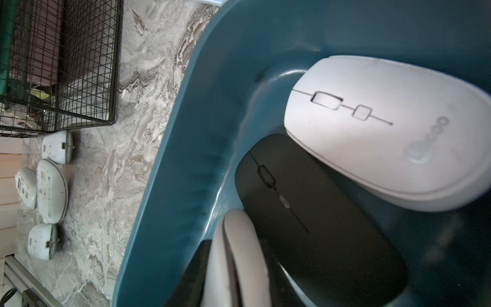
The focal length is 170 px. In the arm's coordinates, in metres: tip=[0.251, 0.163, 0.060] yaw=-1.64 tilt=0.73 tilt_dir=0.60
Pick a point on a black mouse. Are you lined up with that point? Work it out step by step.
Black mouse: pixel (338, 257)
Spot straight below the gripper: (266, 224)
Offset right in the image: about 0.049 m
Offset up in the image: about -0.003 m
Image right, in the arm's axes = (cos(yaw), sin(yaw)) = (cos(-1.64), sin(-1.64)) = (-0.069, -0.998)
Image up, in the arm's axes = (-sin(yaw), cos(yaw)) = (0.998, -0.069)
Move = offset right * image right + offset up * image up = 0.049 * (-0.069, -0.998) + (-0.003) * (0.998, -0.069) = (-0.006, -0.049) m
Target = tip + move = (0.251, 0.163) + (-0.006, -0.049) = (0.245, 0.114) m
Length of the move = sqrt((-0.006)^2 + (-0.049)^2) = 0.049 m
Lined up (within 0.02 m)? 0.049 >= 0.02, so no
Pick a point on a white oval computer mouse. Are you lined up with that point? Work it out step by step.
White oval computer mouse: pixel (392, 122)
Spot straight below the gripper: (266, 224)
Offset right in the image: about 0.074 m
Offset up in the image: about 0.063 m
Image right, in the arm's axes = (cos(yaw), sin(yaw)) = (cos(-1.64), sin(-1.64)) = (-0.069, -0.998)
Image up, in the arm's axes = (-sin(yaw), cos(yaw)) = (0.998, -0.069)
Move = offset right * image right + offset up * image up = 0.074 * (-0.069, -0.998) + 0.063 * (0.998, -0.069) = (0.058, -0.078) m
Target = tip + move = (0.251, 0.163) + (0.058, -0.078) = (0.309, 0.085) m
Length of the move = sqrt(0.058^2 + (-0.078)^2) = 0.097 m
Lined up (within 0.02 m)? 0.097 >= 0.02, so no
